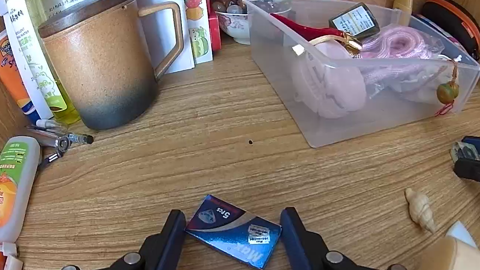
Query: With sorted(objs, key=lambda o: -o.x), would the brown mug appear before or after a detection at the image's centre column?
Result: After.
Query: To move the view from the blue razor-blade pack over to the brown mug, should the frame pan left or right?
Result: Left.
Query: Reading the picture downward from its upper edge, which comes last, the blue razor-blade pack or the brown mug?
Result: The blue razor-blade pack.
